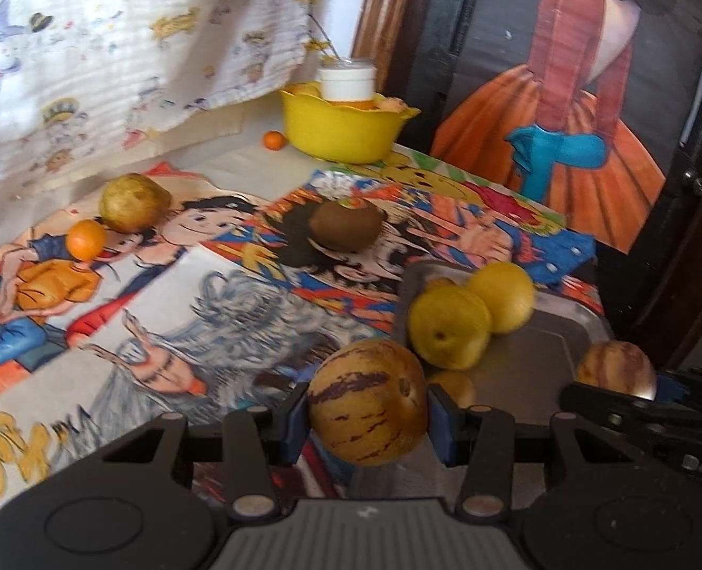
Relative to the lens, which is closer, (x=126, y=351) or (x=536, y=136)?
(x=126, y=351)

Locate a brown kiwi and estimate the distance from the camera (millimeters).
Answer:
[347, 223], 336 millimeters

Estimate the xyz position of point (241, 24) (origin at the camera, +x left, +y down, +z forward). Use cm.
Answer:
(14.1, -32.8, 39.9)

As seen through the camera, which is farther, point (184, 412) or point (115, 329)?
point (115, 329)

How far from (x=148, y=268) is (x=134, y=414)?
14.2 cm

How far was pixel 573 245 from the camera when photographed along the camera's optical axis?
16.81 inches

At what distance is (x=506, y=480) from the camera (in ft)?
0.212

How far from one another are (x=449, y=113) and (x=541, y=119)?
22.6cm

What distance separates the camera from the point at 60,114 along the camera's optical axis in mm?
207

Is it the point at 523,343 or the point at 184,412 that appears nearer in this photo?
the point at 184,412

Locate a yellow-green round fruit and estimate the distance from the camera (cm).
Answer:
(130, 202), 28.6 cm

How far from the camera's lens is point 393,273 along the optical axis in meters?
0.353

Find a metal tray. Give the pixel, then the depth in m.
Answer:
(549, 348), 0.296 m

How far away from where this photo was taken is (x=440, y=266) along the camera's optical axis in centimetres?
35.5

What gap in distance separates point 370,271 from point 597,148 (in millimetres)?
787

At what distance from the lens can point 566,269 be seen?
0.407m

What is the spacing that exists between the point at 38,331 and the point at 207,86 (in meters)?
0.344

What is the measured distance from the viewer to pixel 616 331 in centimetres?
98.1

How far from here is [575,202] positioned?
33.78 inches

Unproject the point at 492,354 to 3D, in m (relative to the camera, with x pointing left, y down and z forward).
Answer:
(-0.107, 0.052, 0.279)

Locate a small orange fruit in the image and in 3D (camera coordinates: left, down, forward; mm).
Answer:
[274,141], at (120, -224, 574)
